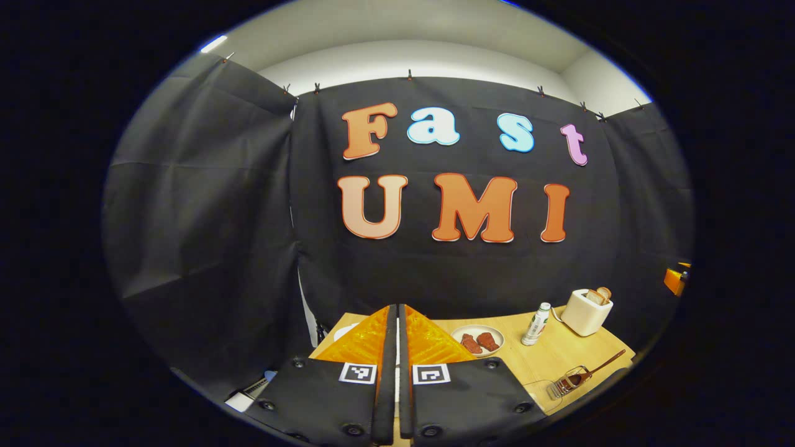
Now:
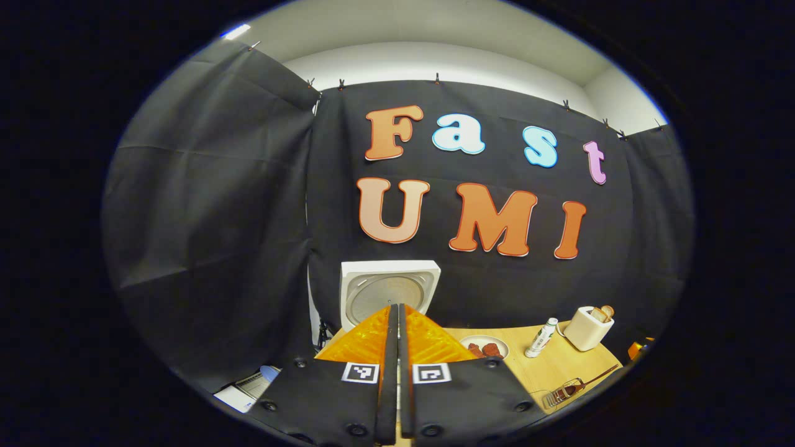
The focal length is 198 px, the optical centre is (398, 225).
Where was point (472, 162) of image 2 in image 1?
[449, 153]
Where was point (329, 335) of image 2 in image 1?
[325, 335]
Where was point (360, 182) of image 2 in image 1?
[340, 182]
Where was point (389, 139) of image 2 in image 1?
[365, 138]
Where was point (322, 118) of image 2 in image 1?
[300, 123]
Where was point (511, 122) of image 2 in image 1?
[485, 111]
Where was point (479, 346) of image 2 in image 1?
[473, 336]
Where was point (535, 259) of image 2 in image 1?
[521, 244]
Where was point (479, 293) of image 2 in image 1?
[468, 282]
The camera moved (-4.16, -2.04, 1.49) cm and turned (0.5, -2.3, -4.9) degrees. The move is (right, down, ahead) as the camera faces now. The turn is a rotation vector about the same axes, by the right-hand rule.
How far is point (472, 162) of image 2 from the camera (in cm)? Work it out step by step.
Same point in image 1: (449, 153)
Lens distortion: too large to triangulate
Estimated depth ≈ 78.2 cm
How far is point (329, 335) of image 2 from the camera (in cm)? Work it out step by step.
Same point in image 1: (325, 335)
Lens distortion: too large to triangulate
Estimated depth ≈ 98.1 cm
